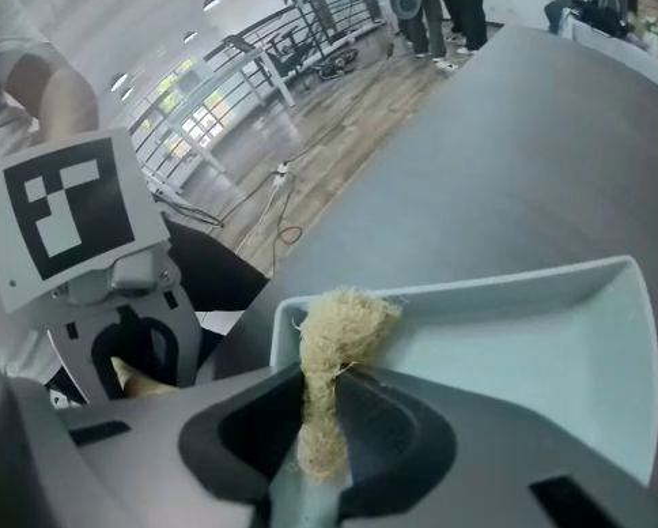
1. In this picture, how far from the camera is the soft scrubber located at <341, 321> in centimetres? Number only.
11
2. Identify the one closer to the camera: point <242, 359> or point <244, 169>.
point <242, 359>
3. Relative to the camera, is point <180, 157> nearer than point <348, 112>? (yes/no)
no
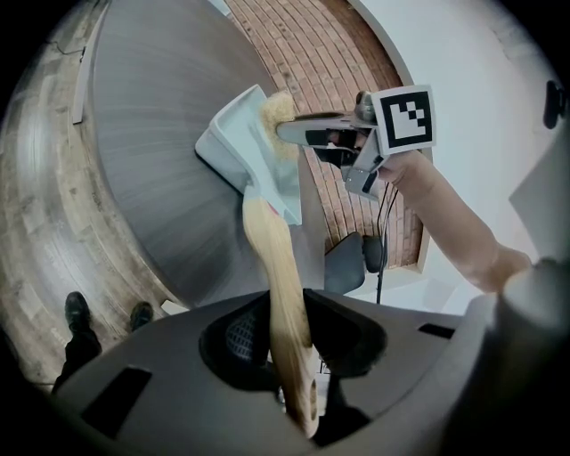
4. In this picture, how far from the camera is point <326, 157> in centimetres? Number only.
20
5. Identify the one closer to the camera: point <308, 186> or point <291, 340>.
point <291, 340>
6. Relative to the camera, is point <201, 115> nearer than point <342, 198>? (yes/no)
yes
